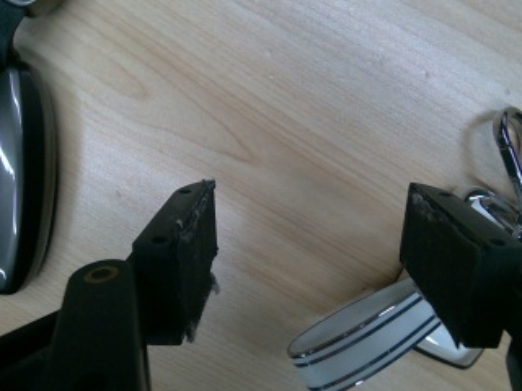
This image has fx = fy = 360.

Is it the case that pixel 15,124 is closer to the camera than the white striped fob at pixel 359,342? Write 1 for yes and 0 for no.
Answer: 0
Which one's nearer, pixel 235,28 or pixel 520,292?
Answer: pixel 520,292
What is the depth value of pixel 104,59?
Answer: 0.139 meters
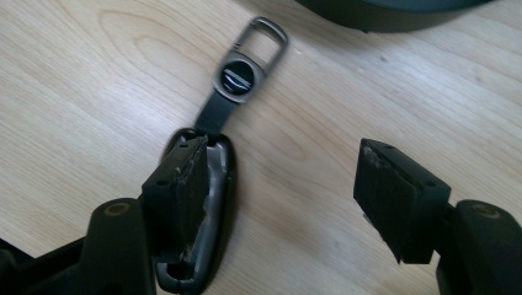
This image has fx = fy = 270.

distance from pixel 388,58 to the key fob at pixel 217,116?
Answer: 0.087 meters
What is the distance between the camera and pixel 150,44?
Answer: 0.133 meters
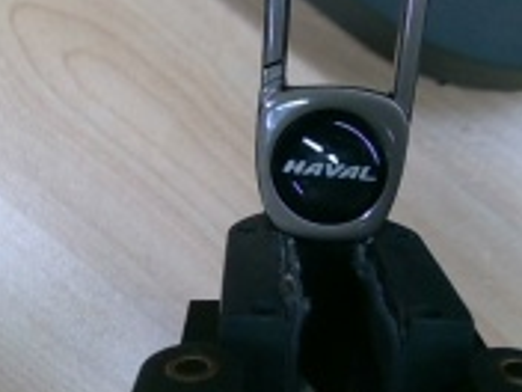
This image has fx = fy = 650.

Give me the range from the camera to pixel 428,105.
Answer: 0.197 meters
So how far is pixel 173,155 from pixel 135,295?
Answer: 0.044 meters
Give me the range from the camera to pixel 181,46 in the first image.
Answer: 0.137 meters
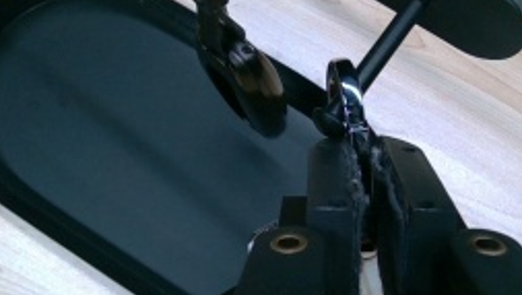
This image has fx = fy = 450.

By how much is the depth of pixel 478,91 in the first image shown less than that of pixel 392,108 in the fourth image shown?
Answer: 0.159 meters
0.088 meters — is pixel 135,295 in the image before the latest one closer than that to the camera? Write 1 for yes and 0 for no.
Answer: 0
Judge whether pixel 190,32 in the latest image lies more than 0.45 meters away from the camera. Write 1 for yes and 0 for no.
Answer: 0
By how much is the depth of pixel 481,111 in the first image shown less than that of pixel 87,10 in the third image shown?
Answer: 0.064 meters
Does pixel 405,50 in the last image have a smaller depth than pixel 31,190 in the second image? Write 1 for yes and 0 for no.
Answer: 0
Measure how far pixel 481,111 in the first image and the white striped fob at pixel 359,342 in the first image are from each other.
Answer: 0.101 meters
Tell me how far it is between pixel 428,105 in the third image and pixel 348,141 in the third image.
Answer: 0.127 meters
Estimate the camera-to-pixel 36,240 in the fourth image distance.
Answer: 0.295 meters
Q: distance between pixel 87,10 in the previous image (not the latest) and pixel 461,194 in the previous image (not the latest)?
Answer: 0.126 meters
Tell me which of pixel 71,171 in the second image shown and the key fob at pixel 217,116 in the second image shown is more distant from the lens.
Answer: pixel 71,171 in the second image shown
